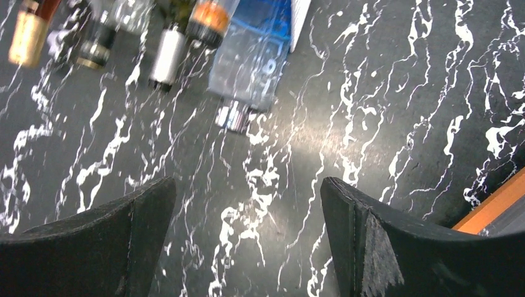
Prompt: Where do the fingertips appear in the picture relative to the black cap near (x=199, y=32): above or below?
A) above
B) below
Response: B)

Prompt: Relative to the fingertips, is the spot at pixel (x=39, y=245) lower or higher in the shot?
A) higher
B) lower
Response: B)

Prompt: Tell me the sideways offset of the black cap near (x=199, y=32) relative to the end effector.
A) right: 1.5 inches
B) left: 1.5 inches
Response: B)

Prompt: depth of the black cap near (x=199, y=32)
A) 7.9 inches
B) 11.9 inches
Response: A)

